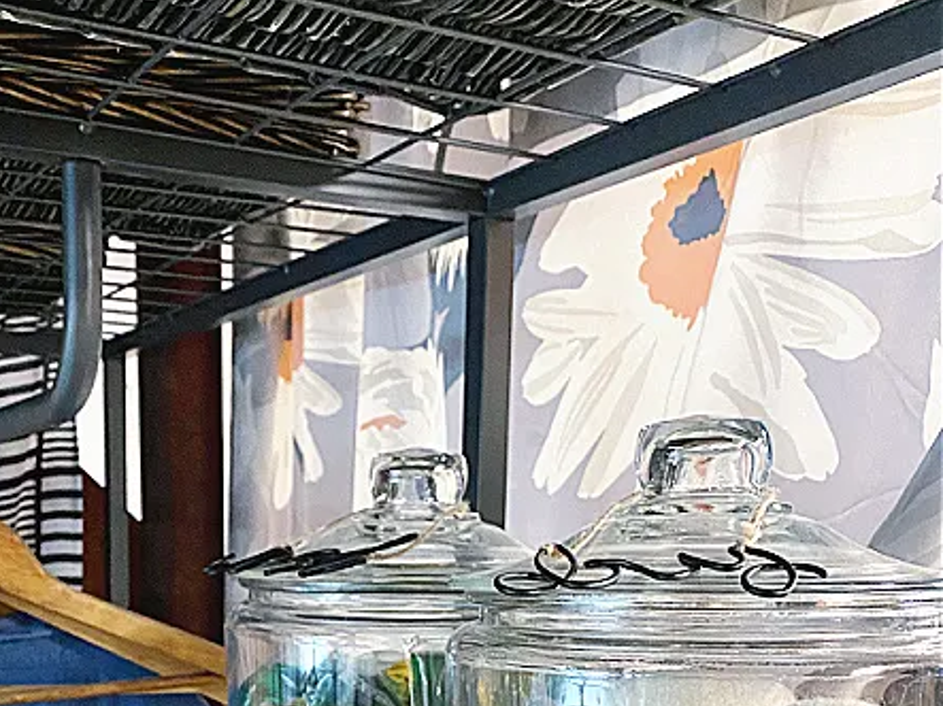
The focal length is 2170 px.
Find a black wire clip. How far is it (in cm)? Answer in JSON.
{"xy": [688, 564], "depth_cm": 61.6}
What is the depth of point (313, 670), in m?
0.750
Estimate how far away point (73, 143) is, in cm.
81.3
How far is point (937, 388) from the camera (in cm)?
84.5
